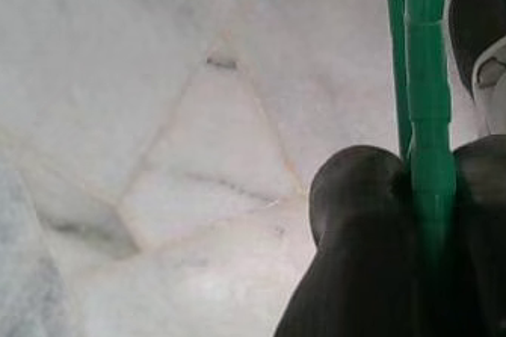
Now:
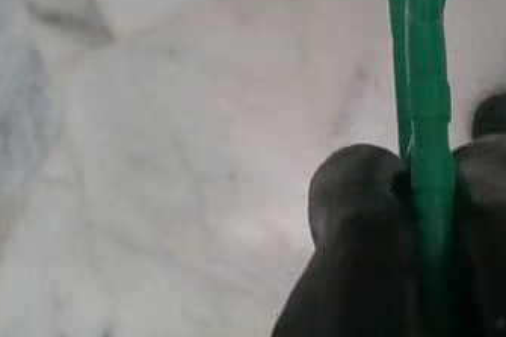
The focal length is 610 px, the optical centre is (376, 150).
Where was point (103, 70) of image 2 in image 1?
[127, 280]
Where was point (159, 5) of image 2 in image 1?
[189, 218]
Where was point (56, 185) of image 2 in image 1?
out of view
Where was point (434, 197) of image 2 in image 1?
on the gripper
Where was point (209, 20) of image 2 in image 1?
[244, 234]
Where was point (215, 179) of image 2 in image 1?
out of view
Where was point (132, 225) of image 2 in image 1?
out of view
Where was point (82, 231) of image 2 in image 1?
out of view
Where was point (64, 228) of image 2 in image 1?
out of view
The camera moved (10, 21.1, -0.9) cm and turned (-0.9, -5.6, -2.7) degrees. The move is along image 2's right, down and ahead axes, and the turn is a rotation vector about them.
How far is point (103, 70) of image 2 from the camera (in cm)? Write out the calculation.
In image 1: (127, 280)
Lens distortion: small
Without the rotation = (127, 280) rotated by (0.9, 5.6, 2.7) degrees = (189, 256)
Disparity in y = 256 - 70 = 186 px
Pixels from centre = 256 - 150 = 106 px
Depth = (focal length * move down - pixels from centre * move ahead) / disparity = (610 * 21.1 - 106 * (-0.9)) / 186 = (12871 - (-95.4)) / 186 = 12966.4 / 186 = 69.7 cm
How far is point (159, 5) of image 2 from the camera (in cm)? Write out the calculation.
In image 1: (189, 218)
Lens distortion: small
Without the rotation = (189, 218) rotated by (0.9, 5.6, 2.7) degrees = (250, 199)
Disparity in y = 199 - 5 = 194 px
Pixels from centre = 199 - 150 = 49 px
Depth = (focal length * move down - pixels from centre * move ahead) / disparity = (610 * 21.1 - 49 * (-0.9)) / 194 = (12871 - (-44.1)) / 194 = 12915.1 / 194 = 66.6 cm
